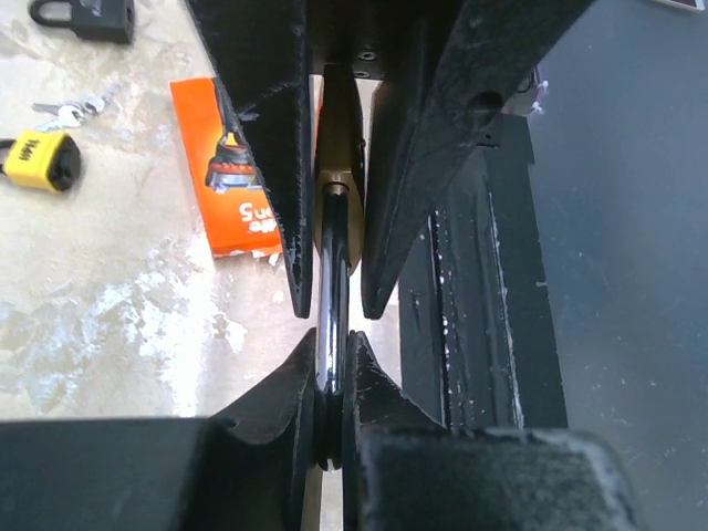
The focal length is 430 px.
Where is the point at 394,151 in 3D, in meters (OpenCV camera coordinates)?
(0.008, -0.029, 0.105)

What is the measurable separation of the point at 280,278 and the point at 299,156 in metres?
0.286

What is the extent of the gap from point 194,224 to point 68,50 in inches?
8.69

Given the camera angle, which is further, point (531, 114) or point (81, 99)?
point (531, 114)

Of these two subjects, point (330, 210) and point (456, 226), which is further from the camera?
point (456, 226)

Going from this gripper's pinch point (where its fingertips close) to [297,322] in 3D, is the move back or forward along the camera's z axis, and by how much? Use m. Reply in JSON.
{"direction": "forward", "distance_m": 0.216}

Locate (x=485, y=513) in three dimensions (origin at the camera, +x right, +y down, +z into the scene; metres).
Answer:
(0.009, 0.017, 0.030)

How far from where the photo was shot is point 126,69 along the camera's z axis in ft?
1.369

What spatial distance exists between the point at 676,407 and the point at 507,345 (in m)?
0.179

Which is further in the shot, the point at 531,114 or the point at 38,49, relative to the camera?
the point at 531,114

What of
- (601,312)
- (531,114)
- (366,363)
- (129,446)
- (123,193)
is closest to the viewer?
(129,446)

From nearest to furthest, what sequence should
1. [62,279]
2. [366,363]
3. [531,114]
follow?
[366,363], [62,279], [531,114]

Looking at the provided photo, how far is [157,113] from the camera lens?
16.02 inches

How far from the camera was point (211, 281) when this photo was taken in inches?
14.20

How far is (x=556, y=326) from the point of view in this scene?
0.411 metres

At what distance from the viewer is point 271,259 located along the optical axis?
368 millimetres

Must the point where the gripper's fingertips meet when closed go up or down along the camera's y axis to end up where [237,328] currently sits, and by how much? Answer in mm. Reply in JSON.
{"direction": "down", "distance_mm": 24}

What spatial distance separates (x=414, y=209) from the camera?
11.1 centimetres

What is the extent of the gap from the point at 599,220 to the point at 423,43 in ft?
1.511

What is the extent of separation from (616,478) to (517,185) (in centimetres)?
47.1

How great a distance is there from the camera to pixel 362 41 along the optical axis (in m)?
0.116

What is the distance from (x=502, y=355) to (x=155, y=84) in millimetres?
420

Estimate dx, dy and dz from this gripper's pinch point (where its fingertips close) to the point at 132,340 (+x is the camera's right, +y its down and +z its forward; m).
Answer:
(-0.168, 0.030, 0.182)

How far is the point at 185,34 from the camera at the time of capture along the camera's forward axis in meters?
0.448

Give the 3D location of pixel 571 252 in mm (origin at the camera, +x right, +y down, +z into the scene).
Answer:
(220, -17, 448)

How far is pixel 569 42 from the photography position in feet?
1.893

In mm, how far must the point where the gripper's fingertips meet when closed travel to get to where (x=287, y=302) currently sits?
227
